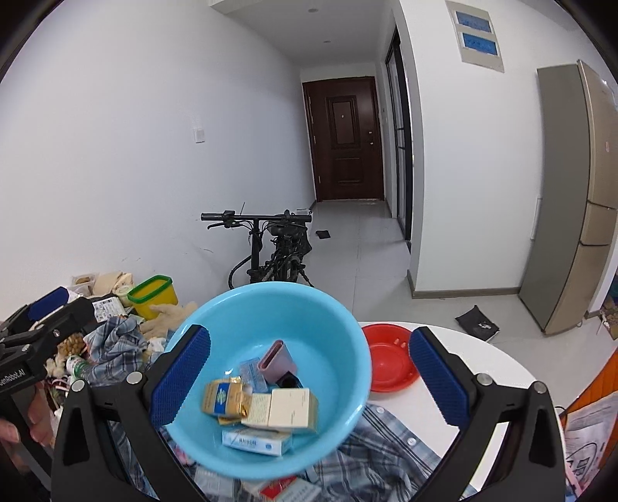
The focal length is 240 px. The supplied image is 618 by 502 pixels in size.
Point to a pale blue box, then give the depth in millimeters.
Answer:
[256, 441], 239 millimeters

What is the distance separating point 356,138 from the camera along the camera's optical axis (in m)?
3.56

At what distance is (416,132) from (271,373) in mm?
1525

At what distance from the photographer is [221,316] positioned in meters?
0.39

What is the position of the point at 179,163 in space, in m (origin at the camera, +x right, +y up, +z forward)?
(-0.667, 0.495, 1.040)

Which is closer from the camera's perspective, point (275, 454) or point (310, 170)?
point (275, 454)

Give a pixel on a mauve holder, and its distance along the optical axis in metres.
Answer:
(275,358), 0.344 metres

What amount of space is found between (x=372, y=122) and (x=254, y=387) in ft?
13.31

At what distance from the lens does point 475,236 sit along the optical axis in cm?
130.4

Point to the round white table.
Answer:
(467,348)

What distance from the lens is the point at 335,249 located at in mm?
2525

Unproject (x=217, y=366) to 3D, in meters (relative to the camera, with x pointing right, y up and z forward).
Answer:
(-0.162, -0.193, 0.373)

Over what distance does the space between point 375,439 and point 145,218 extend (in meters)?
1.10

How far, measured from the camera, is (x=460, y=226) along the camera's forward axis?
4.292 ft

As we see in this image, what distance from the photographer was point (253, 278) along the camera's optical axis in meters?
1.11

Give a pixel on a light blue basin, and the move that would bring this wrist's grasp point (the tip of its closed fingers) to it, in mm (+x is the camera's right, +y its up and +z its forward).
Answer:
(270, 287), offset (-64, -11, 267)

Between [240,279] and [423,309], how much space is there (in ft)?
4.42

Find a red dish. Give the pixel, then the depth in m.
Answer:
(390, 363), 0.397 m

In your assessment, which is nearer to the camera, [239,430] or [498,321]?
[239,430]

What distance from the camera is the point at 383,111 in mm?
2908

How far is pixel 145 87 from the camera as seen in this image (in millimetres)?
681

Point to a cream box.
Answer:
[291,411]
